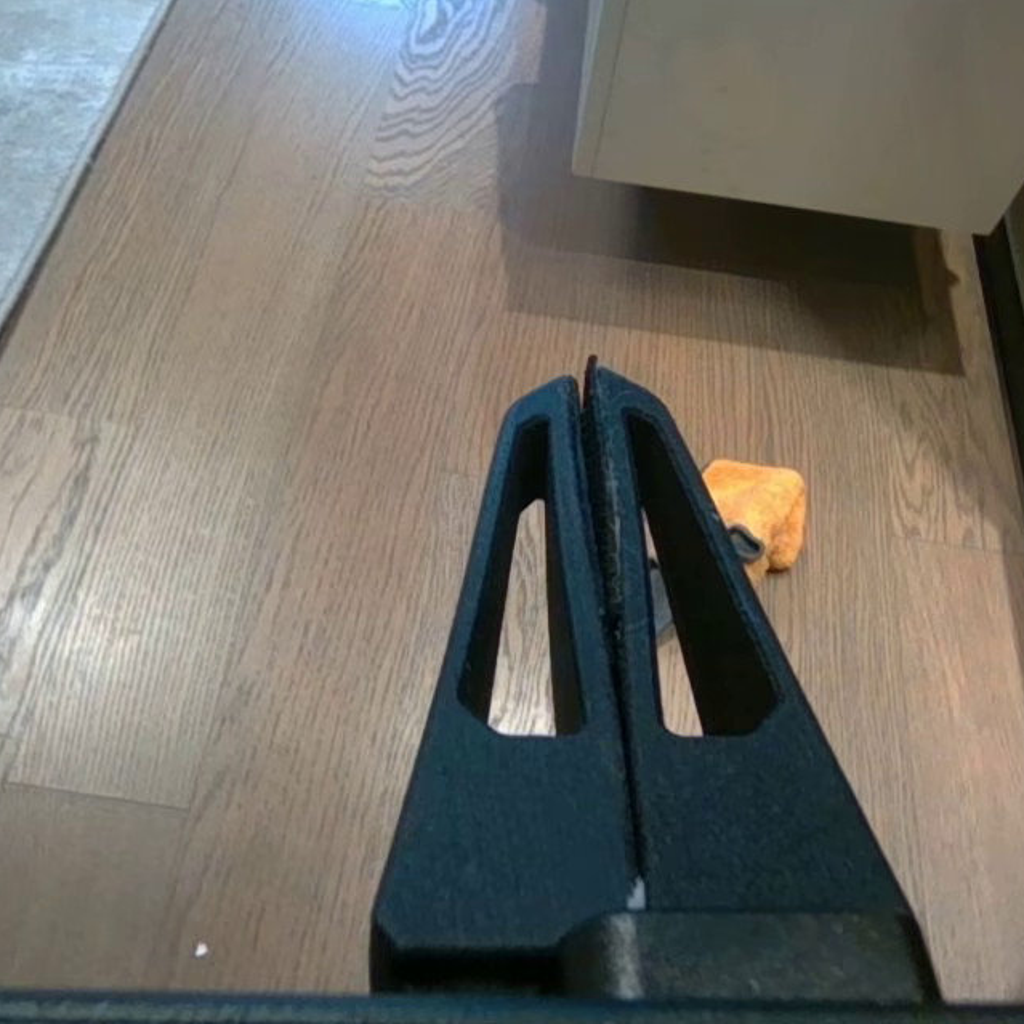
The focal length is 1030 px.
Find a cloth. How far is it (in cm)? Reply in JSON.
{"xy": [761, 505], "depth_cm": 83.1}
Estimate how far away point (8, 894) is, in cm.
65.1
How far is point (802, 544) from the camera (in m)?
0.85
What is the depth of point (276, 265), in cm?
96.5
